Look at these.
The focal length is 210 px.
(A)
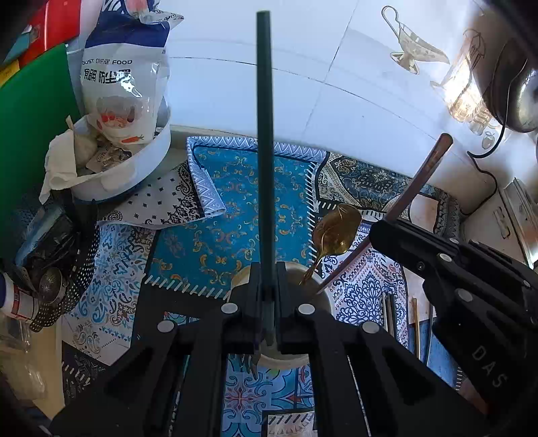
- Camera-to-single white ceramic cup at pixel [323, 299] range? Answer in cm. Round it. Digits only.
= 16
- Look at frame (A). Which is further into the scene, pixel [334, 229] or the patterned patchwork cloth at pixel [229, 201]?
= patterned patchwork cloth at pixel [229, 201]
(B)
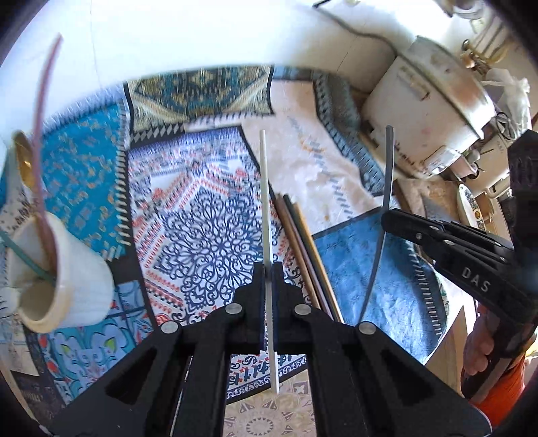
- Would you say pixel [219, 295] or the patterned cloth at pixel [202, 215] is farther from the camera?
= patterned cloth at pixel [202, 215]
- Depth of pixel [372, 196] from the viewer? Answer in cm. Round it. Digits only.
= 30
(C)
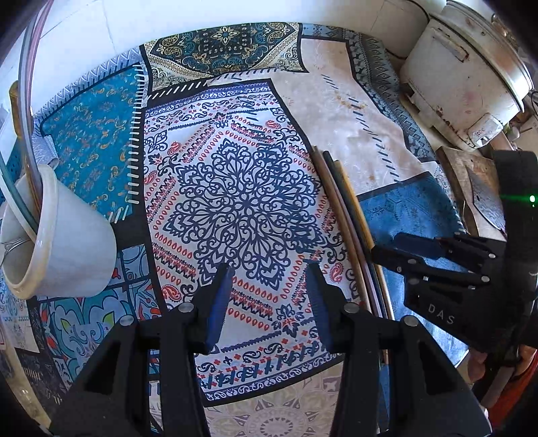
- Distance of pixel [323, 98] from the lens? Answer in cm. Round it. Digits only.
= 24
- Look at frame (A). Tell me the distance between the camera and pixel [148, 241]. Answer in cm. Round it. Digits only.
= 24
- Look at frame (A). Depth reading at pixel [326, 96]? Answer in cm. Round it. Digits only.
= 26
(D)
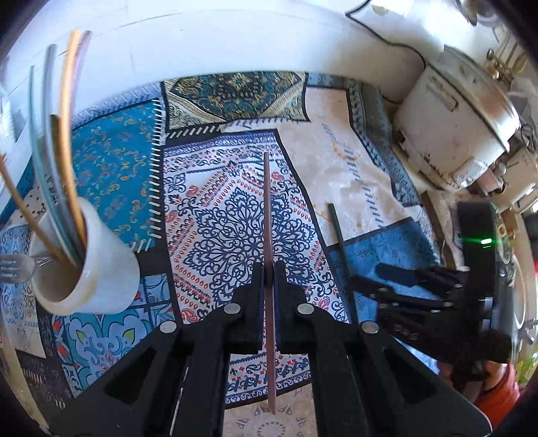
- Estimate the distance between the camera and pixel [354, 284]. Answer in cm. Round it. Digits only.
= 19
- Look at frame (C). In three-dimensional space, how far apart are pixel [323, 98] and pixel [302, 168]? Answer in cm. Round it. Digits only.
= 13
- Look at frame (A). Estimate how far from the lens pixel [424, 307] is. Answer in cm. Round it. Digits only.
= 27
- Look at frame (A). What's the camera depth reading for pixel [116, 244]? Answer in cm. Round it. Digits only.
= 22
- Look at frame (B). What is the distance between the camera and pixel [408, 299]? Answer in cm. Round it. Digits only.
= 24
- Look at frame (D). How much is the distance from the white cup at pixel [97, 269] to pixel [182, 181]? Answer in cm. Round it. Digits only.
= 15
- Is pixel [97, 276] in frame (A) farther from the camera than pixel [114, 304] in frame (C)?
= yep
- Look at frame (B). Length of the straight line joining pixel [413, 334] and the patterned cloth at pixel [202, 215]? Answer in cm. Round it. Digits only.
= 35
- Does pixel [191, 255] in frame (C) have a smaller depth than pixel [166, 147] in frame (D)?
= yep
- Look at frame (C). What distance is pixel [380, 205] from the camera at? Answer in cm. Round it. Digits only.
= 20
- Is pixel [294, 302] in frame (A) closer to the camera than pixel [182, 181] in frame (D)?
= yep
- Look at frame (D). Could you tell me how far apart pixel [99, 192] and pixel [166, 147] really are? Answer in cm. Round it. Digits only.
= 11
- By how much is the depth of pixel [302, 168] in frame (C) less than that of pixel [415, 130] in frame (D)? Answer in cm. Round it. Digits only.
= 11
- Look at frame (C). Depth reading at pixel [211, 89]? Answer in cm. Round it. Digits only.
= 21
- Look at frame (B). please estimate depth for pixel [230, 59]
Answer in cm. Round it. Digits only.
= 25
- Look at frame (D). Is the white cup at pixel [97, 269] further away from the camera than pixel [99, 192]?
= nope
